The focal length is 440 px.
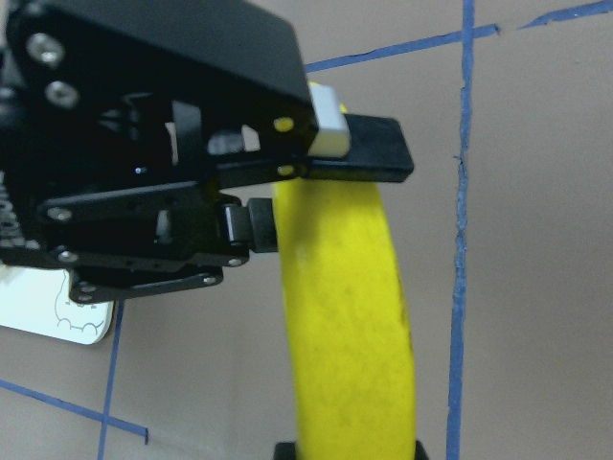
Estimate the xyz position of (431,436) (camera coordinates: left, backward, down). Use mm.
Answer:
(-96, -343, 161)

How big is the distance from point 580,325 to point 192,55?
320 mm

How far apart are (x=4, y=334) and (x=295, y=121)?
726mm

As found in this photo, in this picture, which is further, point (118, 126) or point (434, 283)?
point (434, 283)

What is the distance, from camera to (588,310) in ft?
1.004

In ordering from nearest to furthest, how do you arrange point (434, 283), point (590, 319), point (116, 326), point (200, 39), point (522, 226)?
point (200, 39) < point (590, 319) < point (522, 226) < point (434, 283) < point (116, 326)

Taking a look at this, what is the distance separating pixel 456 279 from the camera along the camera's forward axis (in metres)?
0.352

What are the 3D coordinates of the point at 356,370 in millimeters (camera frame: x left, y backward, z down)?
(-13, -120, 39)

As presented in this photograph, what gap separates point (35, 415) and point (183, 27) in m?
0.664

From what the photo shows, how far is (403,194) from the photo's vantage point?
1.266 feet

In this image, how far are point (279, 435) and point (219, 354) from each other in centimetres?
10.1

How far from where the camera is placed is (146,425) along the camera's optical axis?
0.488 m

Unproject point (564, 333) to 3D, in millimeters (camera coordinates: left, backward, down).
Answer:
(-181, -311, 74)

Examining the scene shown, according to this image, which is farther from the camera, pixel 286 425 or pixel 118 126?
pixel 286 425

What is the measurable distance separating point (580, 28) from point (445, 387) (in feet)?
0.967

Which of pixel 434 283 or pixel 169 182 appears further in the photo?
pixel 434 283

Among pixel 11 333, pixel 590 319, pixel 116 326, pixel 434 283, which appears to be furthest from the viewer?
pixel 11 333

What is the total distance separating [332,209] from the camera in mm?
130

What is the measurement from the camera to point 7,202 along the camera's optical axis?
0.368 feet

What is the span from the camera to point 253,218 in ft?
0.550

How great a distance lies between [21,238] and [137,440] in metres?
0.448

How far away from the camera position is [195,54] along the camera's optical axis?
9.3cm

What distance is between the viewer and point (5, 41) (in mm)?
85
